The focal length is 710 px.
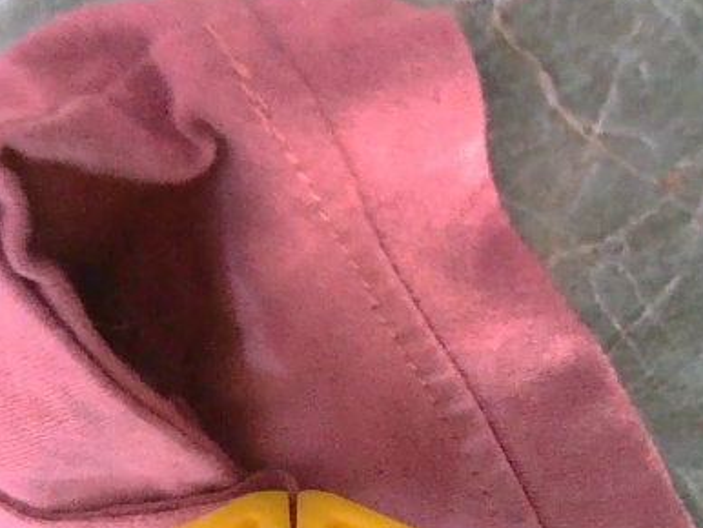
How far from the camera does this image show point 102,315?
94 mm

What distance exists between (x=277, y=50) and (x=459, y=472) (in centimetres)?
5.5

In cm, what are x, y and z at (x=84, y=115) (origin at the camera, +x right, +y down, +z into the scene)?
(-2.7, -1.5, 7.1)

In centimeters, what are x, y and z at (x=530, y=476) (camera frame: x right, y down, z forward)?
(2.2, 2.6, 8.9)

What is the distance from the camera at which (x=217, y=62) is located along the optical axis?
7.5 cm

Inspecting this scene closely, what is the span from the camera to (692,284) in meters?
0.081

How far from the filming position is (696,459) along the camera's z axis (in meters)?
0.088

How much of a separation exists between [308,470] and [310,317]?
0.023 metres

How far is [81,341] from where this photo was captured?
0.083 meters

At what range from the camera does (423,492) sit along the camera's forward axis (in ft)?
0.302

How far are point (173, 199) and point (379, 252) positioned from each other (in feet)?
0.084

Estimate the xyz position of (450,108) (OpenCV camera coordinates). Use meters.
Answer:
(0.010, -0.016, 0.074)

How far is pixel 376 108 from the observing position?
7.5 centimetres

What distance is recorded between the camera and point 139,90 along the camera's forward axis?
7.4 cm

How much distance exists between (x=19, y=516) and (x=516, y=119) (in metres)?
0.088

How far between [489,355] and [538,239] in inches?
0.58

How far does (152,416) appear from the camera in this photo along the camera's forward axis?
8.8 centimetres
